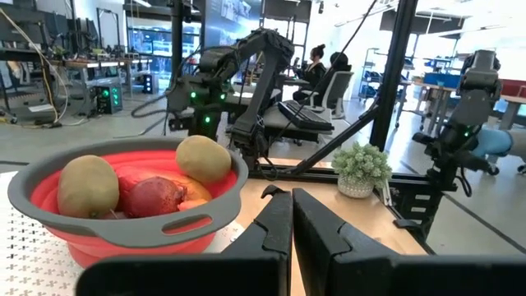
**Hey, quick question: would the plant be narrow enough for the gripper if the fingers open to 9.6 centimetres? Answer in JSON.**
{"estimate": false}

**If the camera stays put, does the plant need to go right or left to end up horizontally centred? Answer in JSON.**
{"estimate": "left"}

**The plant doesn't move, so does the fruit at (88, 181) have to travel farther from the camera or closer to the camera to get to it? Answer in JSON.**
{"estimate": "farther"}

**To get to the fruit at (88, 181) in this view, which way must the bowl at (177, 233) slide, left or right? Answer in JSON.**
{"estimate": "left"}

